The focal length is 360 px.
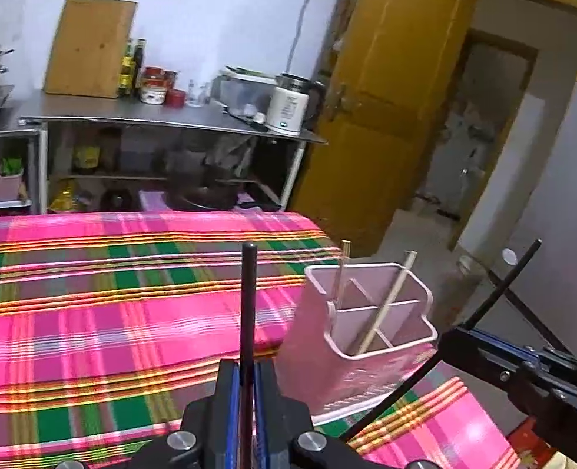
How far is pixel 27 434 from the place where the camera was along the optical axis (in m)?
0.224

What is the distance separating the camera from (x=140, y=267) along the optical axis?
48.1 cm

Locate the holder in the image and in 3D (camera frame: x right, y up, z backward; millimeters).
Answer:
(362, 336), at (80, -107, -371)

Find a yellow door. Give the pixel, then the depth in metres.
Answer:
(395,77), 1.662 metres

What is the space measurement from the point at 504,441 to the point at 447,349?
1.351 ft

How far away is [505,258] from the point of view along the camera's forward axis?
1093 mm

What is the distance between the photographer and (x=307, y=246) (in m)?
0.702

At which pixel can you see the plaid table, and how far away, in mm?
(30, 336), 315 mm

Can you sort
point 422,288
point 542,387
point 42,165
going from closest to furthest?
point 542,387
point 422,288
point 42,165

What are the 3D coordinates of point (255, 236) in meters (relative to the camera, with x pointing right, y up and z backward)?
(-0.061, -0.004, -0.674)

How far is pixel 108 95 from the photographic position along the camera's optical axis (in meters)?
1.306

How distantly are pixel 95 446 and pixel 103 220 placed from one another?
1.341 ft

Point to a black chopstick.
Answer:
(247, 300)

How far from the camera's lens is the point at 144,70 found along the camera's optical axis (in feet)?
4.533

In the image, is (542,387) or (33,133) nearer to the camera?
(542,387)

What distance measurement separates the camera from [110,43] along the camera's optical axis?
121.5 cm

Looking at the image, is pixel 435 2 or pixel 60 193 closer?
pixel 60 193

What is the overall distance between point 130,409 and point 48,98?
134.3 centimetres

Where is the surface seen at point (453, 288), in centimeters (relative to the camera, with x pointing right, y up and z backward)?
(122.4, -36.2, -245.1)

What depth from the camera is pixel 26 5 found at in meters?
0.968

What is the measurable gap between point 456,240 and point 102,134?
9.687ft
